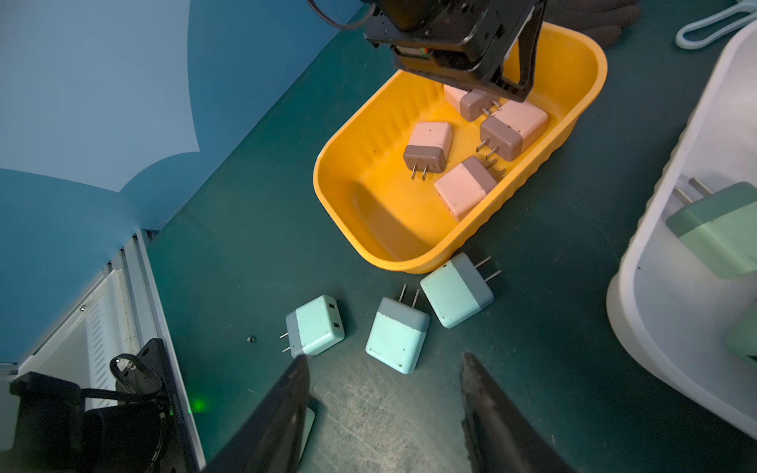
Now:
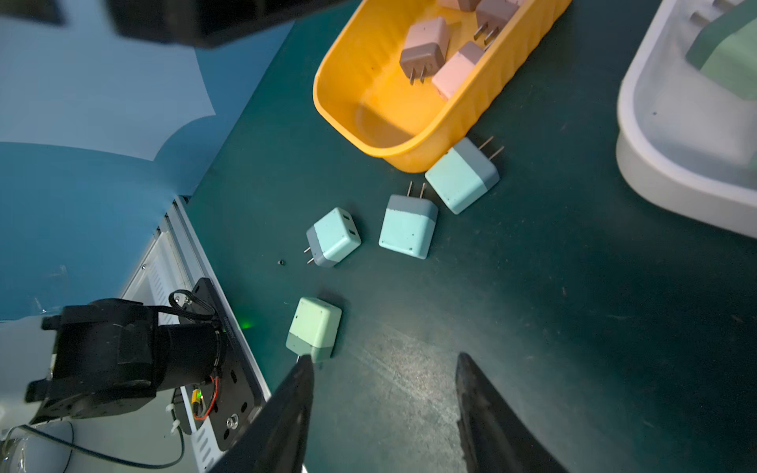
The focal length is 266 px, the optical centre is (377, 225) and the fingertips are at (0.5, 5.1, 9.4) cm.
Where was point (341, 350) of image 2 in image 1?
[309, 463]
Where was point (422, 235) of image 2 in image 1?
[413, 350]
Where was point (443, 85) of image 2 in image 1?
[445, 194]
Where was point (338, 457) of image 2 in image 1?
out of view
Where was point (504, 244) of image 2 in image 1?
[495, 372]
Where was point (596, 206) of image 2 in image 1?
[585, 350]
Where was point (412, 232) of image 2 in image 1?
[403, 346]
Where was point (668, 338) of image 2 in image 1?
out of view
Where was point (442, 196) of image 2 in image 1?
[437, 312]
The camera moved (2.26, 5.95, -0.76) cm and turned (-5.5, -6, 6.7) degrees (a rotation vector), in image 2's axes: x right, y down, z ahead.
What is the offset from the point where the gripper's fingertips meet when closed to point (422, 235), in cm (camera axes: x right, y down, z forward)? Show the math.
Match in image 1: (413, 350)
Lens distortion: small, but non-square pixels can throw off triangulation
Depth ≈ 21.9 cm
Right of the camera = (x − centre x) × depth ÷ focal length = (422 − 377) × 21.9 ÷ 266 = 3.7 cm
Down from the camera = (y − centre y) × depth ÷ focal length = (235 − 225) × 21.9 ÷ 266 = 0.8 cm
From the fingertips = (right, down, depth) − fingertips = (3.7, 0.8, 21.9) − (0.5, 5.1, 9.4) = (3.2, -4.3, 12.5) cm
If I closed now, would that point be between the fingertips? no
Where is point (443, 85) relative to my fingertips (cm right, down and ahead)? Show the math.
Match in image 1: (445, 194)
Lens distortion: small, but non-square pixels can throw off triangulation
Depth ≈ 24.1 cm
Right of the camera ≈ 6.0 cm
Down from the camera ≈ -11.8 cm
From the fingertips = (right, down, depth) − fingertips = (6.0, -11.8, 24.1) − (0.5, 5.1, 9.4) = (5.5, -16.9, 14.7) cm
If I closed now, would that point be between the fingertips? no
